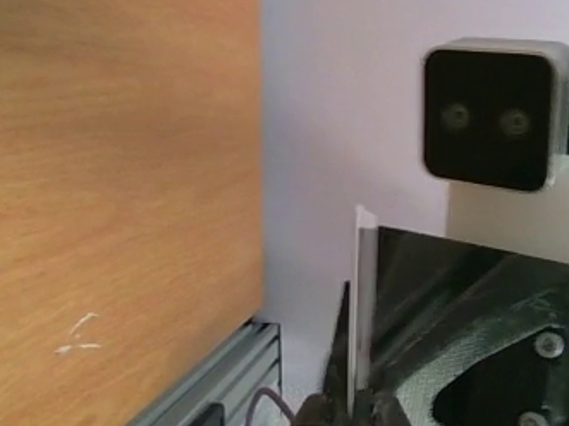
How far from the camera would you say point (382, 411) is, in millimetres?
84
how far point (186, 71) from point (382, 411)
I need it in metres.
0.503
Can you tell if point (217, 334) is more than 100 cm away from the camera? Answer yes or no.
No.
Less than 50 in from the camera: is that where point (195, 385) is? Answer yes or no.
Yes.
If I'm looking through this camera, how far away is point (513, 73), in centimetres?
18.5
